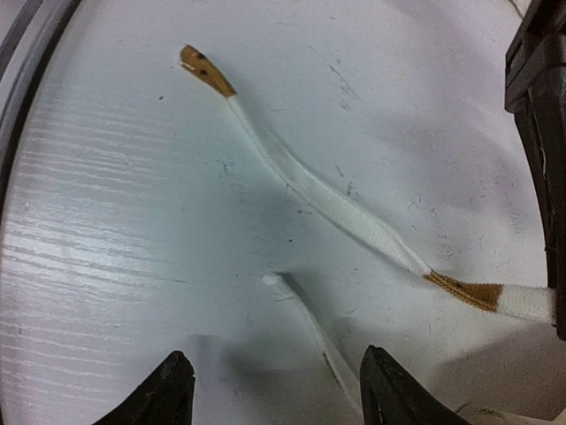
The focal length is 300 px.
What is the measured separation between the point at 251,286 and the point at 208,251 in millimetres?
22

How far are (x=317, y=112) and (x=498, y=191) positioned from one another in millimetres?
153

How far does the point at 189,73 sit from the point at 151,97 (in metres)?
0.02

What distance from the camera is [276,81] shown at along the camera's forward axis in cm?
13.3

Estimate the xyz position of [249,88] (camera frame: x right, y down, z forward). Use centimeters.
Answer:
(-1.2, -5.6, 12.8)

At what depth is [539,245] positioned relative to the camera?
201mm

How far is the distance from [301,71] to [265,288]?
4.04 inches

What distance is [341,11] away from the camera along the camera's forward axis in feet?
0.51

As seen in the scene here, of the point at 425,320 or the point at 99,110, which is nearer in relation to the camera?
the point at 99,110

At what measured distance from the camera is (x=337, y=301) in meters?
0.13

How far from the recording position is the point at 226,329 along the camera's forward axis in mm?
113

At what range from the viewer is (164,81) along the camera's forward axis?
0.12 metres

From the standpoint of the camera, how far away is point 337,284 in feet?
0.43

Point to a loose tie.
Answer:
(317, 334)

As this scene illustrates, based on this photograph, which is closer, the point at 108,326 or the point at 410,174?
the point at 108,326

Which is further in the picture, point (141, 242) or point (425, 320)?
point (425, 320)

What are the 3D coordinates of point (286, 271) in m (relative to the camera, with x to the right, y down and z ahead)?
(0.004, 0.024, 0.124)

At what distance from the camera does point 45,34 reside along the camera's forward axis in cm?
9.3
